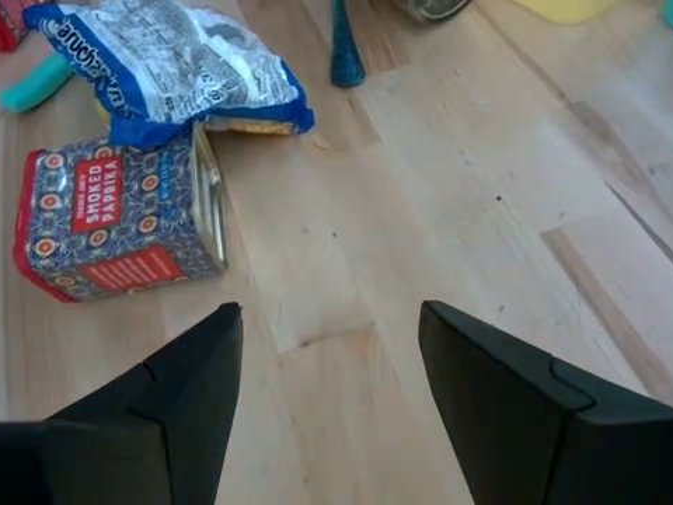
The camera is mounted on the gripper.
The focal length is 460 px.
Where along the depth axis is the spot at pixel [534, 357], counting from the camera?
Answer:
about 8.2cm
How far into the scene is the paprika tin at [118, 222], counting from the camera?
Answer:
about 18.1cm
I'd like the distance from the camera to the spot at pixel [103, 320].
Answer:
about 20.5cm
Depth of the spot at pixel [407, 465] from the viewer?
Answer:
about 17.5cm
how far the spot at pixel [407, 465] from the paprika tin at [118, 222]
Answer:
about 14.9cm
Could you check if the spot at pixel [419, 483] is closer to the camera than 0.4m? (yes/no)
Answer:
yes
